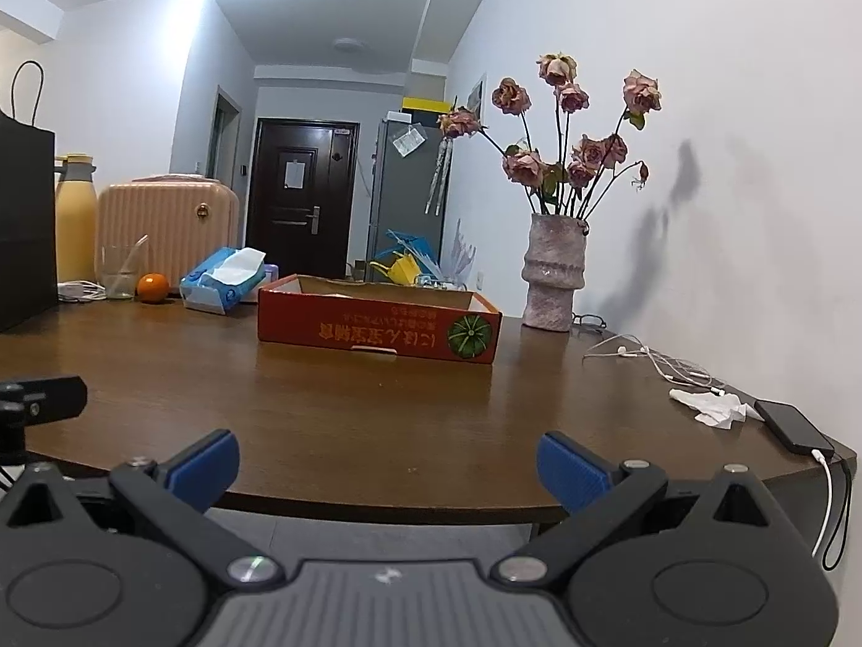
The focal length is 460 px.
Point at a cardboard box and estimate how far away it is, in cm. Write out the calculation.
Location: (300, 310)
Endpoints: (259, 305), (499, 330)
Size in the image = √((499 - 259)² + (330 - 305)²) = 241 px
Actual size ≈ 32.1 cm
Depth = focal length · actual size / size in the image = 460 · 32.1 / 241 = 61.3 cm
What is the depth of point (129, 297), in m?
0.801
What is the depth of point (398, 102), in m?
4.830
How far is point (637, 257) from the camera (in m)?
0.917
